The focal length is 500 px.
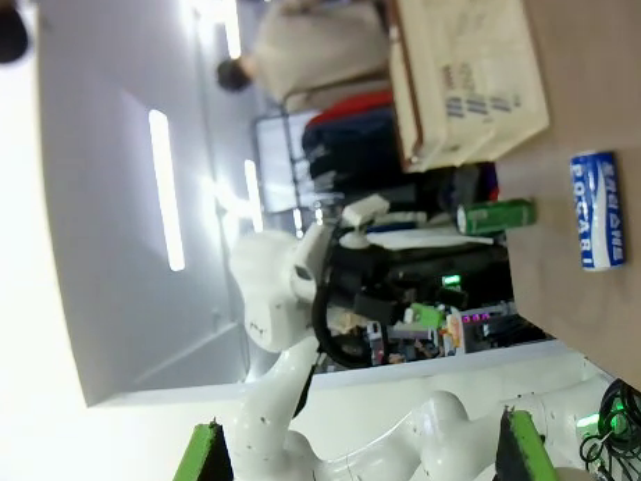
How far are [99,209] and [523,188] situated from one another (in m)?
2.04

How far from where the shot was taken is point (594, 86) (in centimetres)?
52.3

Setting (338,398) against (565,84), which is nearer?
(565,84)

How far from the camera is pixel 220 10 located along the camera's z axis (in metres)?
5.48

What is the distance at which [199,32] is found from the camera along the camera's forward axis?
456.1cm

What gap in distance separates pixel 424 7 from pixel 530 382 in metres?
1.29

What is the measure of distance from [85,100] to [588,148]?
2.44 metres

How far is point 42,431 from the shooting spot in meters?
1.83

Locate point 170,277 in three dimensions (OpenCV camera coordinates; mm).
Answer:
(-895, 213, 2918)

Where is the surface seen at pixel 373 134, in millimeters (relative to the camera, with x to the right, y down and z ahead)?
(204, -417, 1943)

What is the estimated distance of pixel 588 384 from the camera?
2.866ft

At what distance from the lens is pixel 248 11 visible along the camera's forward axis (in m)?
5.69

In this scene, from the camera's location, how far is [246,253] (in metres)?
0.74

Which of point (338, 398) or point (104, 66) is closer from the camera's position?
point (338, 398)

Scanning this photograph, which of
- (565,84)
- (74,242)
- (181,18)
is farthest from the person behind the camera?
(181,18)

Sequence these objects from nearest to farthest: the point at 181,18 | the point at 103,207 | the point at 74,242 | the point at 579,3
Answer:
the point at 579,3 < the point at 74,242 < the point at 103,207 < the point at 181,18

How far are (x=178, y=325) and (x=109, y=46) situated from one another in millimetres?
1719

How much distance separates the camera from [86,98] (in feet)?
7.79

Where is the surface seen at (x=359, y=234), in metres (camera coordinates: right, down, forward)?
(0.051, -0.008, 0.664)

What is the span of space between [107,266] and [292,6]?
1.59 metres

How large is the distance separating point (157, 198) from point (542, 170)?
8.639 ft

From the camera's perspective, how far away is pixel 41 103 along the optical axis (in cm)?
196.7
